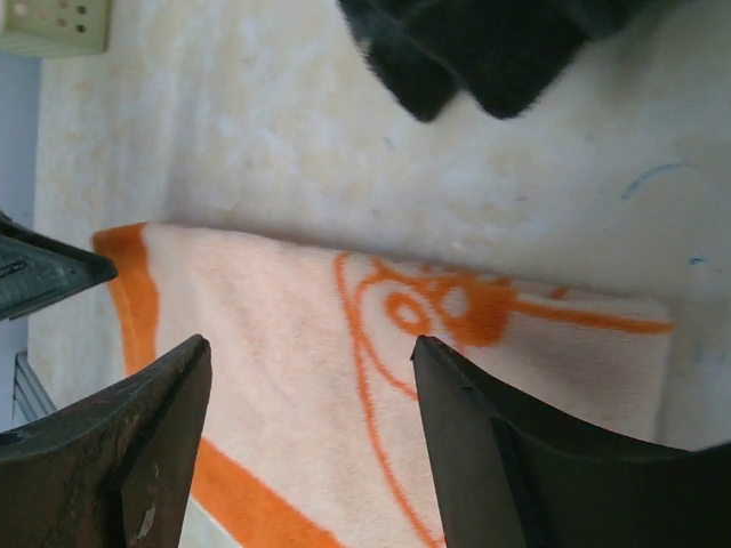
the towel located at 310,314 ahead of fingertips along the gripper's axis (cm) ... 5.5
lateral gap from the gripper to the towel located at 310,314 (cm; positive means right) ... -0.5
